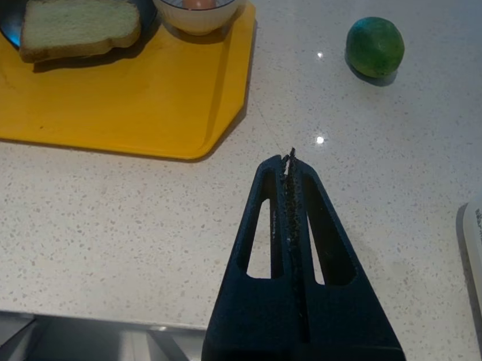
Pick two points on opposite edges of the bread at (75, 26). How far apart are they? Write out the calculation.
Real size ~ 13.2 cm
Opposite edges: (22, 31), (140, 22)
Size in pixels = sqrt((140 - 22)**2 + (31 - 22)**2) = 118 px
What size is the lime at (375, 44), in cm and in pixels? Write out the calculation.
Real size ~ 6.9 cm
Opposite edges: (375, 17), (375, 77)
Size in pixels = 77 - 17 = 60 px
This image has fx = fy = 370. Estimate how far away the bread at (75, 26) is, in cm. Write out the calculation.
Depth = focal length * real size / size in pixels = 370 * 13.2 / 118 = 41.4 cm
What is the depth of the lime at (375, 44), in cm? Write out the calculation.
Depth = focal length * real size / size in pixels = 370 * 6.9 / 60 = 42.5 cm
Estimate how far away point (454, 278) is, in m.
0.360
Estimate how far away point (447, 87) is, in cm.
47.4
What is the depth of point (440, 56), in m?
0.499
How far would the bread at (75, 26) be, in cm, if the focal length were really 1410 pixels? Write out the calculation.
Depth = focal length * real size / size in pixels = 1410 * 13.2 / 118 = 157.7 cm
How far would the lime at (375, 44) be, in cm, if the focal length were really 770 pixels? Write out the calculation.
Depth = focal length * real size / size in pixels = 770 * 6.9 / 60 = 88.5 cm
